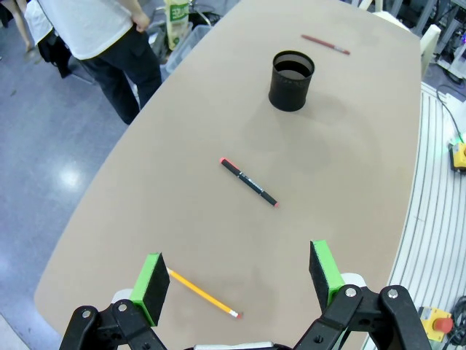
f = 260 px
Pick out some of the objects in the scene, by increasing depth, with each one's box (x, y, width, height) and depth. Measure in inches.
1. yellow pencil: [167, 268, 75, 51]; 16.6 in
2. black marker pen: [220, 158, 59, 49]; 19.3 in
3. black cup: [269, 50, 46, 62]; 20.3 in
4. white chair: [359, 0, 82, 77]; 31.6 in
5. green and white bag: [165, 0, 24, 50]; 63.0 in
6. plastic bin: [164, 25, 47, 49]; 70.1 in

